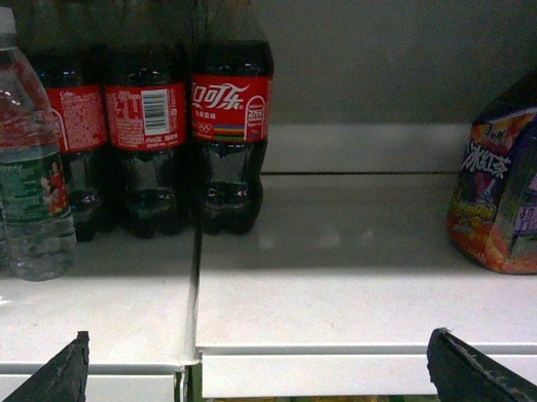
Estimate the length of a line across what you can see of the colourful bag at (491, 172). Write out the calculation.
Actual span ≈ 15.6 cm
Opposite edges: (491, 102), (491, 270)
Span in the image = 270 - 102 = 168 px
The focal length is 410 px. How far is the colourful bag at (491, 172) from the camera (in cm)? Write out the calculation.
Distance = focal length * actual span / span in the image = 410 * 15.6 / 168 = 38.1 cm
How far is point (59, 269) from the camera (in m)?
0.391
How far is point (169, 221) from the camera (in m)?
0.452
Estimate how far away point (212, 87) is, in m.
0.371
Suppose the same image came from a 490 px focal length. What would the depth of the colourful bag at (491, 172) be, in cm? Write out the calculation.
Distance = focal length * actual span / span in the image = 490 * 15.6 / 168 = 45.5 cm
